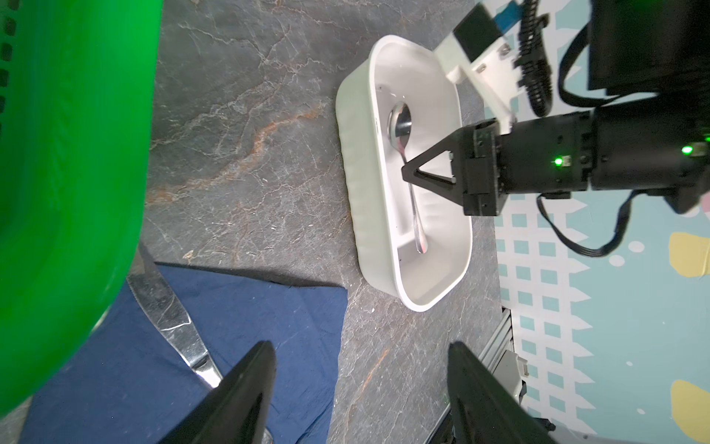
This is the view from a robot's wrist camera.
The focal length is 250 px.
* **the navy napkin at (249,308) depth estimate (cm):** 19
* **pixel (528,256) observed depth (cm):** 58
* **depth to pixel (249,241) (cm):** 20
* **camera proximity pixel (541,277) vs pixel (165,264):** pixel (165,264)
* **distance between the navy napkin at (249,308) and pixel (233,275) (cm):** 3
